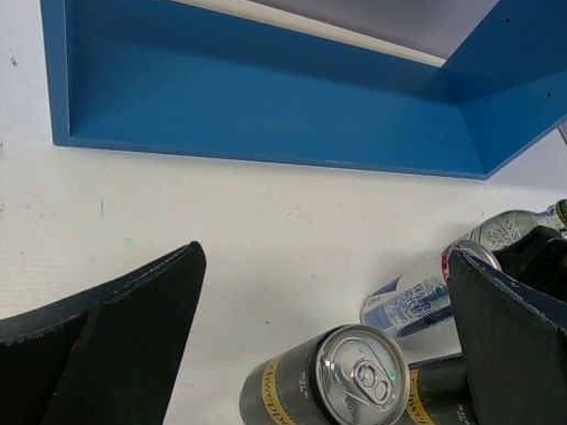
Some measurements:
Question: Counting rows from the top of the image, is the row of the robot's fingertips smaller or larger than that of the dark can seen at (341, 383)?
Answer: Smaller.

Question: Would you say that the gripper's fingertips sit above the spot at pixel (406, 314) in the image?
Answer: Yes.

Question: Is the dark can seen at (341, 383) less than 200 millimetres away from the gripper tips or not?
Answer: Yes.

